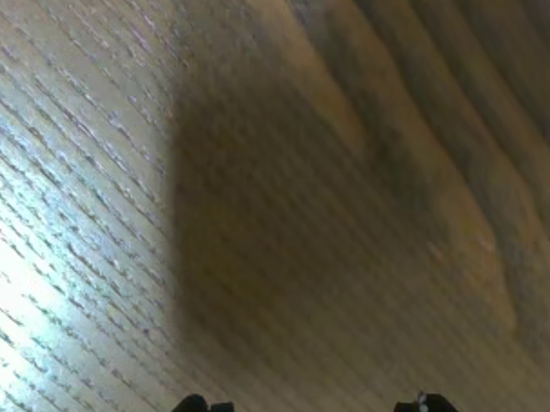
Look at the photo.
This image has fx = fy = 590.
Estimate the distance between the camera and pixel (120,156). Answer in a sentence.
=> The depth is 12.2 centimeters.
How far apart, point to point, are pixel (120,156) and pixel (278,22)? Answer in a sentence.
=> My estimate is 4.2 centimeters.
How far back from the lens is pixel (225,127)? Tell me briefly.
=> Approximately 12.4 centimeters.
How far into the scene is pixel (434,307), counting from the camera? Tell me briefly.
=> 14.1 centimeters from the camera.
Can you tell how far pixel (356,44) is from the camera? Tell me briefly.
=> 12.4 centimeters.
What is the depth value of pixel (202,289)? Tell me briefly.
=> About 13.0 centimeters.
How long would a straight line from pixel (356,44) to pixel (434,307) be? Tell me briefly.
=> Straight line: 6.5 centimeters.
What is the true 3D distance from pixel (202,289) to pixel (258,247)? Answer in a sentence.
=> That's roughly 1.5 centimeters.
